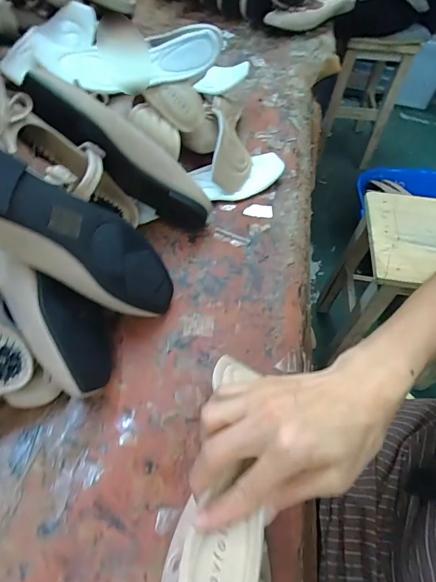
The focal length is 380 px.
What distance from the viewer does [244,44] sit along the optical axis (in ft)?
2.50

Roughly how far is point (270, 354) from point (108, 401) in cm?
17.4

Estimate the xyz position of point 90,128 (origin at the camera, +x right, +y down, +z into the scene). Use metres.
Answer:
(-0.138, -0.175, 0.410)

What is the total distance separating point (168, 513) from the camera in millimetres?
330

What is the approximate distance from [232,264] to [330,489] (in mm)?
292

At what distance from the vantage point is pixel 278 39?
0.76 meters

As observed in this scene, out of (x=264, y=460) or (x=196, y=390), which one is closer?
(x=264, y=460)

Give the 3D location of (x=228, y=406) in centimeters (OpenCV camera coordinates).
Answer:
(0.7, 7.9, 25.9)

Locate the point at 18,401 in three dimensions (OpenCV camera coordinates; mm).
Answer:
(-186, 103, 356)

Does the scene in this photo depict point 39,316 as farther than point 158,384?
No

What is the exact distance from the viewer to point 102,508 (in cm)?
32.6

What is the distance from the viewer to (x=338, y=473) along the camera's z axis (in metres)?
0.23

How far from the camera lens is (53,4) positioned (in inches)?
22.87

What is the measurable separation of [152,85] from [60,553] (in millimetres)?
519

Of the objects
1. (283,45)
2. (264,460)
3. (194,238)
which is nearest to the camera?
(264,460)

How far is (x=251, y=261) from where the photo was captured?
483 mm

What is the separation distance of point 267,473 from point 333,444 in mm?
44

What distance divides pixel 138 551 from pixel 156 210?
0.36 m

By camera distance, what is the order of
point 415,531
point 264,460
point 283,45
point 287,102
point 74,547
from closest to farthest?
1. point 264,460
2. point 74,547
3. point 415,531
4. point 287,102
5. point 283,45

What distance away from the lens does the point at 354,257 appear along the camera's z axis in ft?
3.22

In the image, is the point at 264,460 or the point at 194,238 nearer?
the point at 264,460

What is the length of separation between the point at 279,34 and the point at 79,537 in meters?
0.89

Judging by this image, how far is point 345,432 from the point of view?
0.23m
